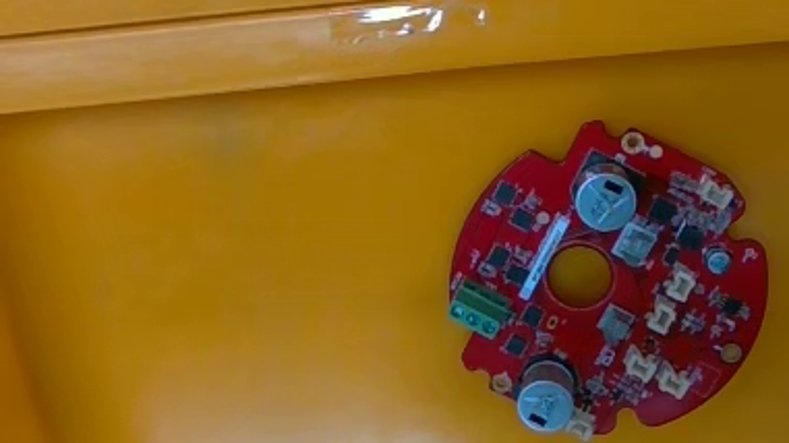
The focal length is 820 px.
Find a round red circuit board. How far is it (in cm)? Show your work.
Position in the image: (678, 307)
Opposite edges: (504, 394), (714, 170)
Apparent span = √((714 − 504)² + (394 − 170)²) = 307 px
Actual span ≈ 9.3 cm
Depth = focal length × actual span ÷ apparent span = 820 × 9.3 ÷ 307 = 24.8 cm
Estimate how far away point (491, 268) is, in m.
0.243
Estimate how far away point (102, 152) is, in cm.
23.6
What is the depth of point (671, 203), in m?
0.231
